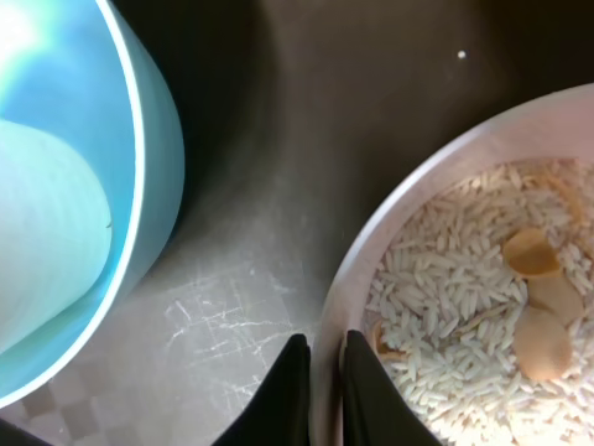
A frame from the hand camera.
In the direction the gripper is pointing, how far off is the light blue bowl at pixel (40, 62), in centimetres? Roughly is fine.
6 centimetres
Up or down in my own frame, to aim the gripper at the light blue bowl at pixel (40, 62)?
up
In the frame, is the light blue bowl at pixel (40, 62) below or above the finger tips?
above
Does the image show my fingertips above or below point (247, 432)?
above
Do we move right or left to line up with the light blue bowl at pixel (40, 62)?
left
